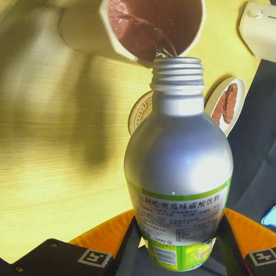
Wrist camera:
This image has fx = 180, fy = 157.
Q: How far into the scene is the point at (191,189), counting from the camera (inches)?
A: about 3.0 inches
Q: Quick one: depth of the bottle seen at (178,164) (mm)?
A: about 75 millimeters
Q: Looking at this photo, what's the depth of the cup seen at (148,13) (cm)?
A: about 13.5 centimeters
